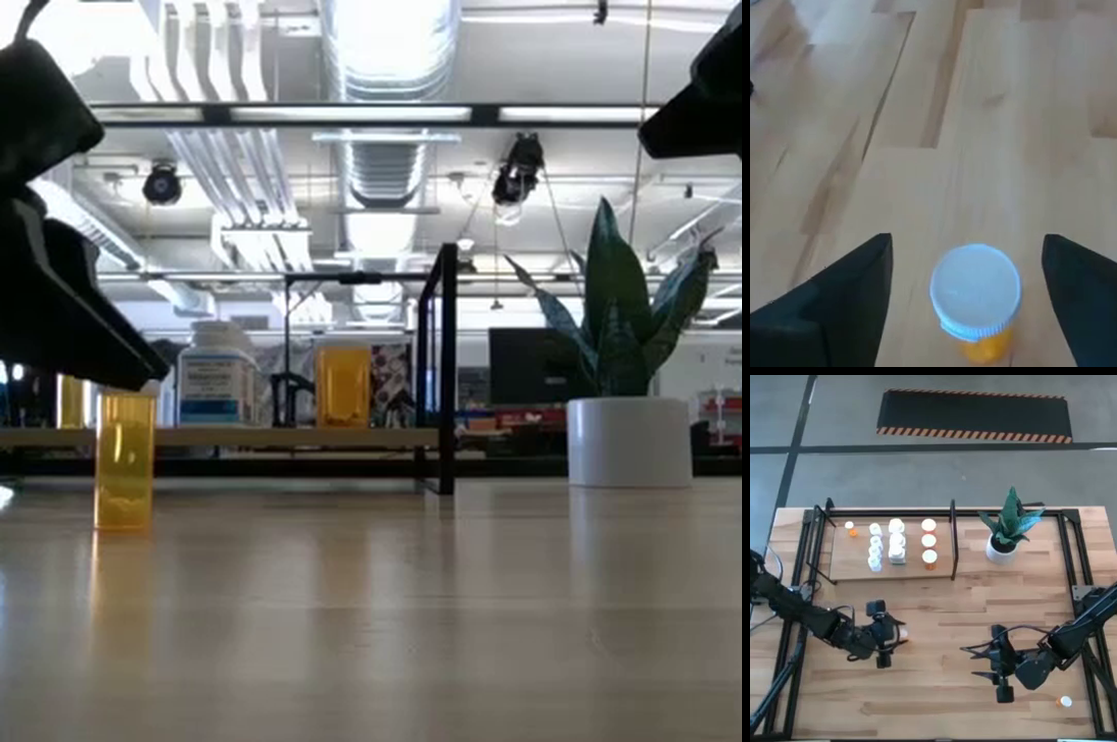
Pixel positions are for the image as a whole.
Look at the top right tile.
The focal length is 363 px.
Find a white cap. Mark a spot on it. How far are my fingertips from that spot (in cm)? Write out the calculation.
Where the fingertips would meet: pixel (969, 249), depth ≈ 11.0 cm
White cap: pixel (973, 306), depth ≈ 10.3 cm
Forward = object depth − fingertip depth = 10.3 − 11.0 = -0.7 cm
Right of the fingertips ≈ 0.1 cm
Down from the fingertips ≈ 1.5 cm
Straight-line distance = √(forward² + right² + down²) = √((-0.7)² + 0.1² + 1.5²) = 1.7 cm
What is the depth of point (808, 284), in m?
0.072
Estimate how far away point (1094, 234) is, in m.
0.171
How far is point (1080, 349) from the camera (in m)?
0.083
